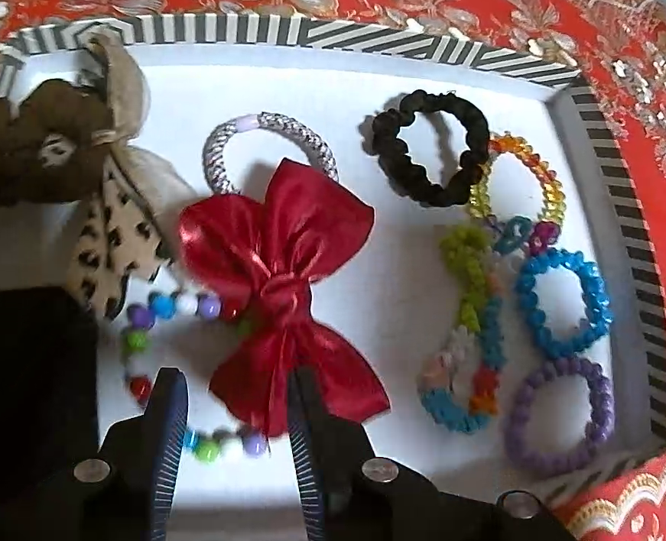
the striped tray located at (315, 35) depth value: 21.7cm
the surface at (546, 325) vs the surface at (145, 276) farther: The surface at (546, 325)
the surface at (335, 296) to the surface at (401, 238) straight line: 4.4cm
